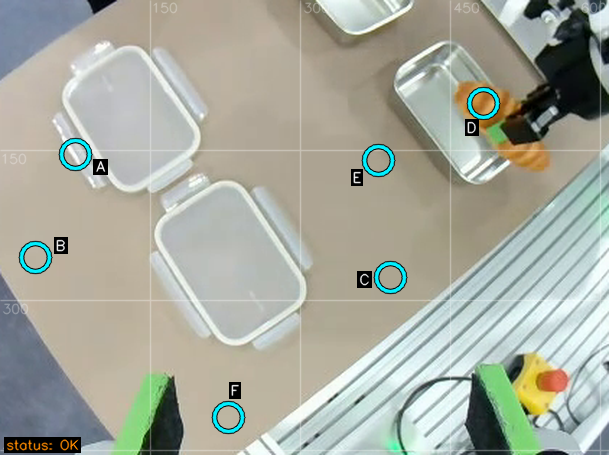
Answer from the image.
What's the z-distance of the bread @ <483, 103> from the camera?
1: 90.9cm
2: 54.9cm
2
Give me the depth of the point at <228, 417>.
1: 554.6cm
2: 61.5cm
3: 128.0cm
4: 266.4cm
2
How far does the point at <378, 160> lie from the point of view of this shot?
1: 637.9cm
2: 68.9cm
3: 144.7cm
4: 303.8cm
2
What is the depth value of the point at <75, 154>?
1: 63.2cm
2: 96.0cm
1
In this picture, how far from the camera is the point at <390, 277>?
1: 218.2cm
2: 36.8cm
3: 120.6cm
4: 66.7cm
4
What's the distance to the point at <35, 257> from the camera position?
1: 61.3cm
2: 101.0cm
1
